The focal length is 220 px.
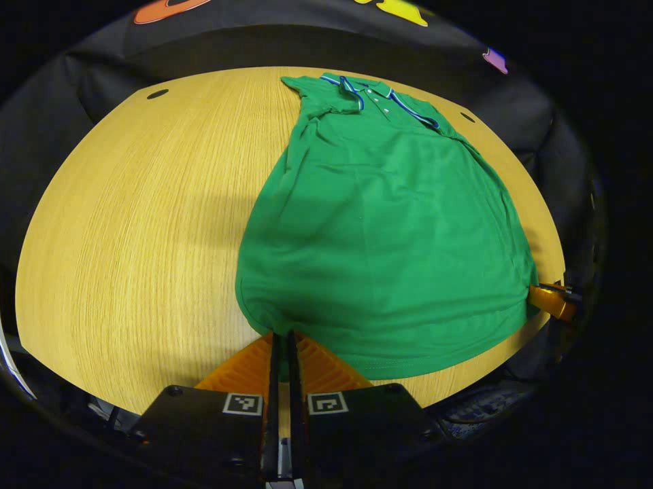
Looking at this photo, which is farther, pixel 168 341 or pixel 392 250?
pixel 392 250

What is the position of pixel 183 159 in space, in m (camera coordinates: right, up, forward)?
(-0.146, 0.106, 0.177)

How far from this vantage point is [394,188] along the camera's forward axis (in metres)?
0.204

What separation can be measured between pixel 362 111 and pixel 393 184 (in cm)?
17.8

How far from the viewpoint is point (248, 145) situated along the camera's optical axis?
0.656 ft

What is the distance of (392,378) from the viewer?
133mm

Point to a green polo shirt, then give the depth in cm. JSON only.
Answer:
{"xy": [390, 231], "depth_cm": 18.0}

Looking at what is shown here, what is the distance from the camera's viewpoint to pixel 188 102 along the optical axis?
23.5cm

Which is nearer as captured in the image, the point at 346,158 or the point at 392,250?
the point at 392,250

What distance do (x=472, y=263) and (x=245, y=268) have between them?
0.218 m

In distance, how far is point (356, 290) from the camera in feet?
0.500

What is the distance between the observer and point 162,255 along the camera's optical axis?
0.440ft

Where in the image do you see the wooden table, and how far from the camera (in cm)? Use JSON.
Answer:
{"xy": [139, 238], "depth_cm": 13.3}

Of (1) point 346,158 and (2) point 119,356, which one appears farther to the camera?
(1) point 346,158

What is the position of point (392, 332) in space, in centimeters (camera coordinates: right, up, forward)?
(5.1, -7.3, 14.5)

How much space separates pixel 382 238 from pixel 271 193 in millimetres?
101

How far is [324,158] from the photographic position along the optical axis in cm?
20.6

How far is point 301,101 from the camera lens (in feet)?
0.850

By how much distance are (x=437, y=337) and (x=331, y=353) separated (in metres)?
0.101
